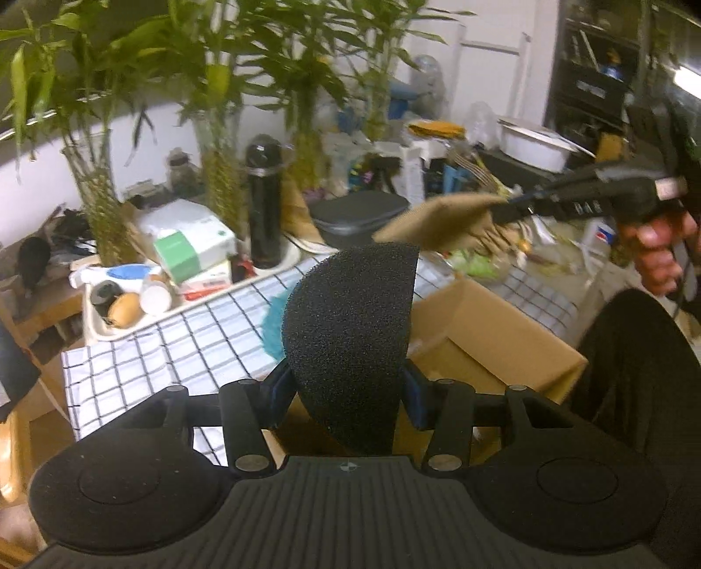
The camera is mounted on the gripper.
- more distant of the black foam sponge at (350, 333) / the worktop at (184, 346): The worktop.
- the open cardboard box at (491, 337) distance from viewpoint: 13.1 in.
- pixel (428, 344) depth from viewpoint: 14.0 in.
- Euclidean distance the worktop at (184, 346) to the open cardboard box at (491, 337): 16.7 in.
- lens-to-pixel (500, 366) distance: 12.9 in.
